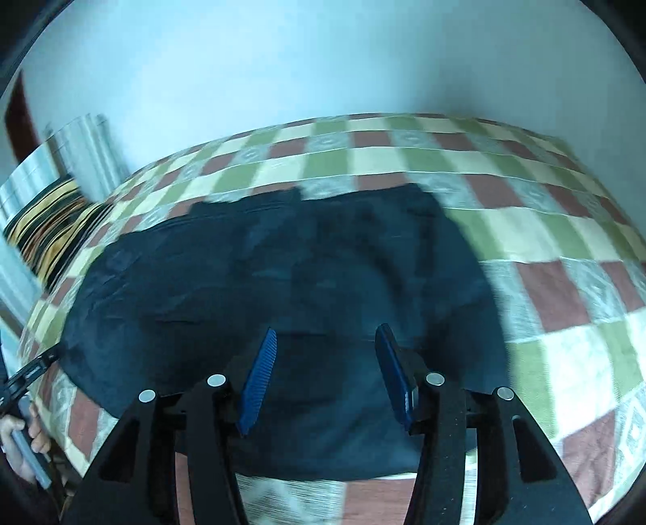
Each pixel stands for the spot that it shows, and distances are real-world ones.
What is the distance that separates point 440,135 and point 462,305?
480mm

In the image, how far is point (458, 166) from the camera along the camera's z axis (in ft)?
1.257

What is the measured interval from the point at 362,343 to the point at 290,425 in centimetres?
8.0

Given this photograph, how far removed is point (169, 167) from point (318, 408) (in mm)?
857

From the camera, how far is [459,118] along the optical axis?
0.545m

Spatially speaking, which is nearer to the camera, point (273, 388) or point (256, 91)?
point (273, 388)

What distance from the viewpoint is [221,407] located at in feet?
0.207

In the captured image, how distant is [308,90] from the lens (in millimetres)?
611

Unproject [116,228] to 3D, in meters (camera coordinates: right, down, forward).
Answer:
(-0.567, -0.111, 0.481)

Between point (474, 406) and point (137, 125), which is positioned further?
point (137, 125)

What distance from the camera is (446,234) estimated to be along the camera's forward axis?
0.244 metres

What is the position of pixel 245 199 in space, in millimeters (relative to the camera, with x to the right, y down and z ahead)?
(-124, -107, 354)

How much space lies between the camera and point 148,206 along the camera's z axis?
508 millimetres

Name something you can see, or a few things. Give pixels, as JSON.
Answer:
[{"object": "jacket", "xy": [283, 283]}]

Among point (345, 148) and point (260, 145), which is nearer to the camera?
point (345, 148)

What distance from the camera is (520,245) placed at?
24.7cm

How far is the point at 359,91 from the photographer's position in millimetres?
596

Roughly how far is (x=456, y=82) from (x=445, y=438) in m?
0.845
